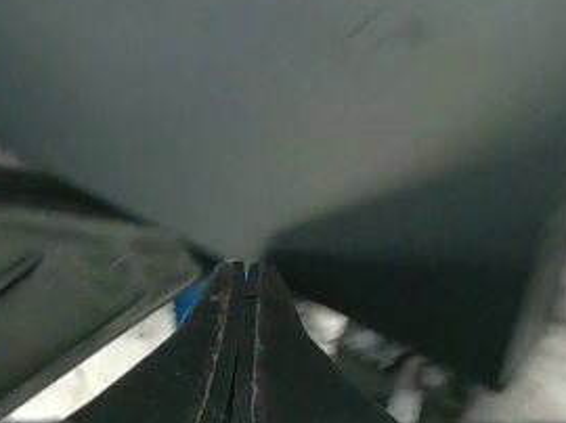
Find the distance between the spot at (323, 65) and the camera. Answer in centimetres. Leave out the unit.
12.7

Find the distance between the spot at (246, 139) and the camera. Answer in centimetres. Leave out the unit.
14.2

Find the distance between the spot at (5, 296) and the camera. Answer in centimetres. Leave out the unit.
17.7

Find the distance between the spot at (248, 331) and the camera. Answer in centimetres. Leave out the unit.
11.1

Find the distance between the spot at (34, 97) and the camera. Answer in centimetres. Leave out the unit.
17.3

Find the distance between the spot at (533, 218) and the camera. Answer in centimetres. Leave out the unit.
11.6

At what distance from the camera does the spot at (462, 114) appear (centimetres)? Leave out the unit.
11.6

